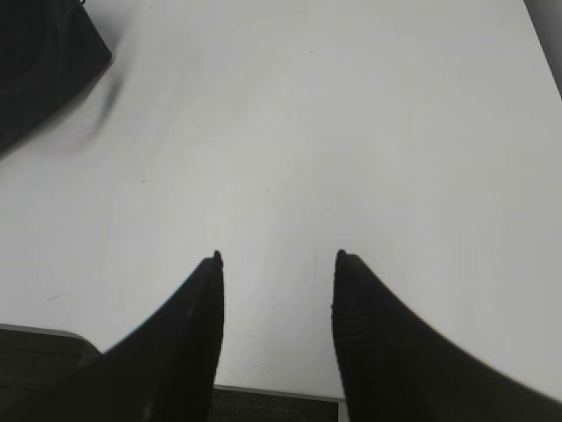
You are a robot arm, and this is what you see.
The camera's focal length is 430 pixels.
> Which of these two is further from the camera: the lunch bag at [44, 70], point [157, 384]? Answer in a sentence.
In this photo, of the lunch bag at [44, 70] and point [157, 384], the more distant one is the lunch bag at [44, 70].
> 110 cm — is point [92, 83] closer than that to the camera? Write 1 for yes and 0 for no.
1
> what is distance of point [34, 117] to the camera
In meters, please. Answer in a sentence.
In camera coordinates, point [34, 117] has a depth of 0.388 m.
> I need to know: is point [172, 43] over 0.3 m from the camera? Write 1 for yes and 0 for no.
1
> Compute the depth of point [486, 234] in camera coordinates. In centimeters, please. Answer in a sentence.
From the lens, point [486, 234] is about 37.4 cm away.
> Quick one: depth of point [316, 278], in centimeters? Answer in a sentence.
The z-distance from the camera to point [316, 278] is 34.6 cm.
